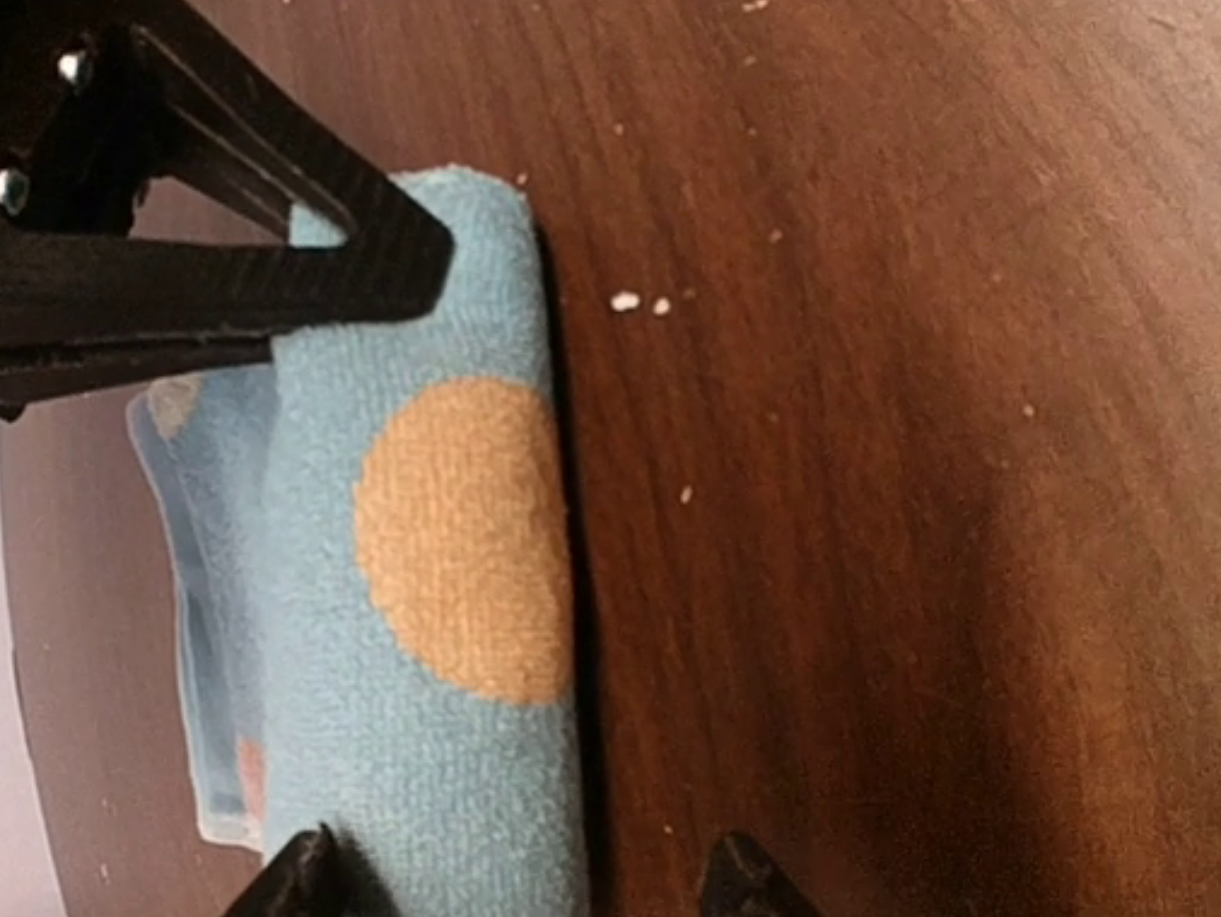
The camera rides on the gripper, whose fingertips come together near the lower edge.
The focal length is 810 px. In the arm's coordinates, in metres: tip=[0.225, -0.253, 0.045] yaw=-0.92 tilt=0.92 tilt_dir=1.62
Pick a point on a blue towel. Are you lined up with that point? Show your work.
Blue towel: pixel (363, 500)
Spot straight below the gripper: (679, 804)
Gap right in the picture ≈ -0.027 m
Gap up in the picture ≈ 0.047 m
Picture right, in the arm's axes = (cos(yaw), sin(yaw)) = (cos(-0.92), sin(-0.92)) = (0.606, -0.796)
Picture up, in the arm's axes = (-sin(yaw), cos(yaw)) = (0.796, 0.606)
Move = gap right × picture right + gap up × picture up = -0.027 × (0.606, -0.796) + 0.047 × (0.796, 0.606) = (0.021, 0.050) m
Goal = tip + move = (0.225, -0.253) + (0.021, 0.050) = (0.246, -0.203) m
Length of the move = √(0.021² + 0.050²) = 0.054 m
Lined up (within 0.02 m)? 0.054 ≥ 0.02, so no
